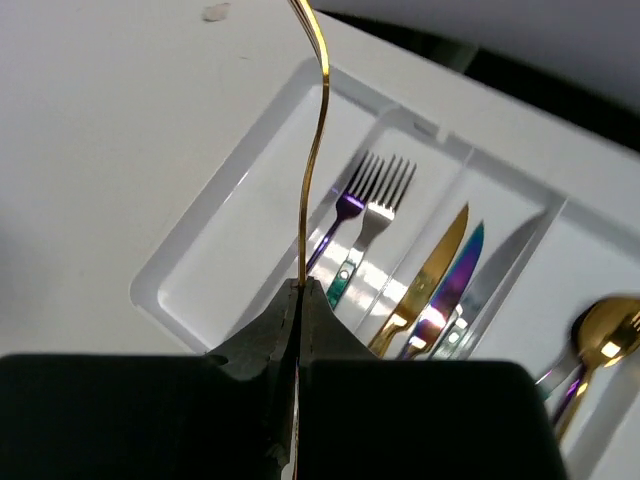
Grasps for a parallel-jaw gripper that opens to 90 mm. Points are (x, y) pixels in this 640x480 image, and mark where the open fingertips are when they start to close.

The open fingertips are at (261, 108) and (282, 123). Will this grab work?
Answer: No

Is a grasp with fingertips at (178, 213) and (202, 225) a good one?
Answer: Yes

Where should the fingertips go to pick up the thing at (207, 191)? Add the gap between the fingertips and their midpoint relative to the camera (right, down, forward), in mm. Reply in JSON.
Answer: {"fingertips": [[199, 186], [222, 199]], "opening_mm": 27, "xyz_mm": [-104, -50, 371]}

